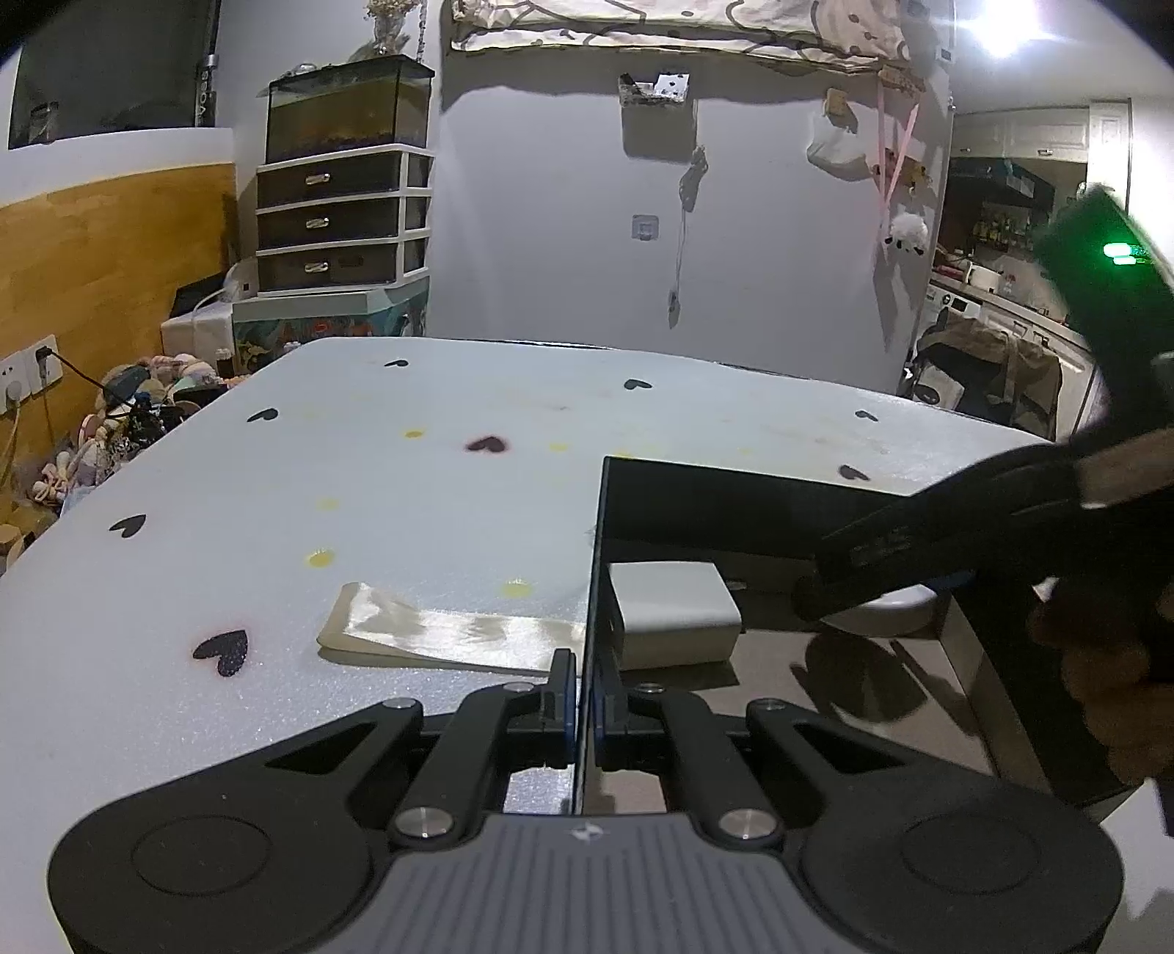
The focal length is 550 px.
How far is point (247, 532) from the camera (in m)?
0.276
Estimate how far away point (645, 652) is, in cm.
21.2
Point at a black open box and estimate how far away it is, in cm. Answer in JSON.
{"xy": [742, 500], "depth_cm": 24.0}
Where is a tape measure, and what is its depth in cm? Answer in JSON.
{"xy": [892, 610], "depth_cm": 19.5}
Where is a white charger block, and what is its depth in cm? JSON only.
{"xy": [672, 613], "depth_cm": 21.2}
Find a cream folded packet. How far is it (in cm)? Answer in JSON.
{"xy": [441, 635], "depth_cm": 22.7}
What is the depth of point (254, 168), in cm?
92.1
